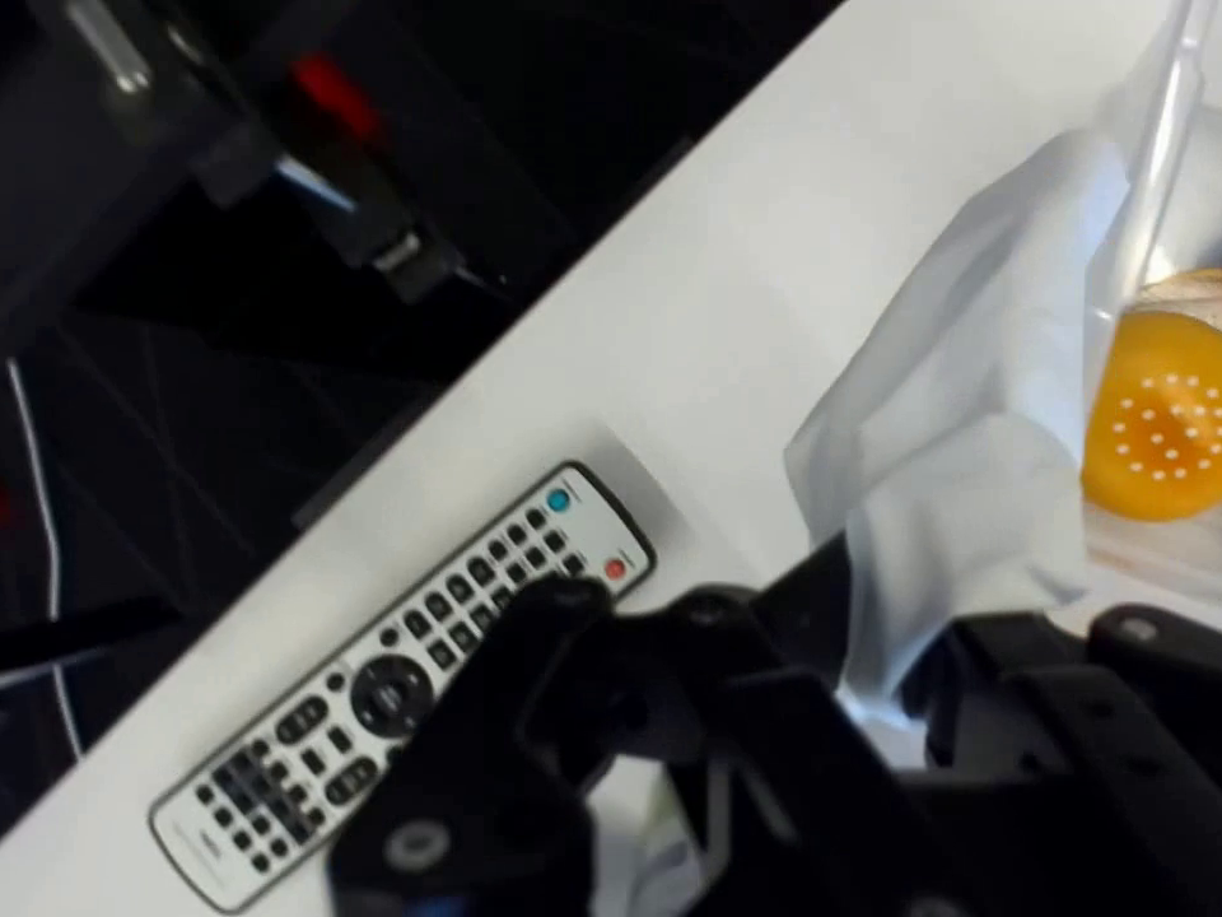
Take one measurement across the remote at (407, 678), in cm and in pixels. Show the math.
True size: about 20.9 cm
Edges: (176, 870), (620, 502)
Size in the image = sqrt((620 - 176)^2 + (870 - 502)^2) = 577 px
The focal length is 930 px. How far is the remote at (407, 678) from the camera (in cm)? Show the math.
Depth = focal length * true size / size in the image = 930 * 20.9 / 577 = 33.7 cm
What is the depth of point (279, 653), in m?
0.362
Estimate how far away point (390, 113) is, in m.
1.180
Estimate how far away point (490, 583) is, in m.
0.342
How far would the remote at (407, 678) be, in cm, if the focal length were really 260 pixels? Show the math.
Depth = focal length * true size / size in the image = 260 * 20.9 / 577 = 9.4 cm
